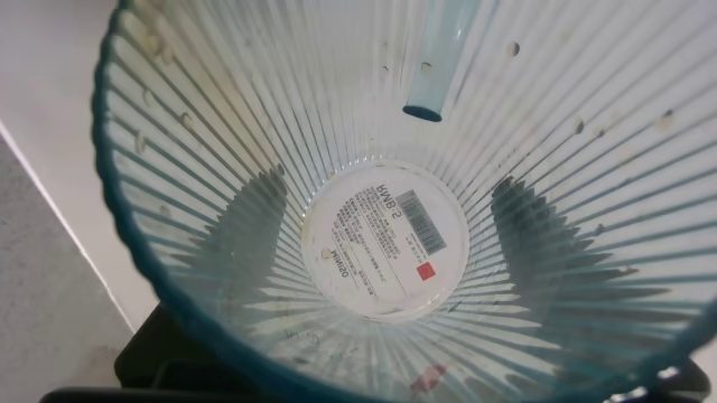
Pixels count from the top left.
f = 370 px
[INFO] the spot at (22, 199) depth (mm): 320
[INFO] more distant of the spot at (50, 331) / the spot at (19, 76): spot at (50, 331)
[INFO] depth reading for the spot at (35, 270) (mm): 367
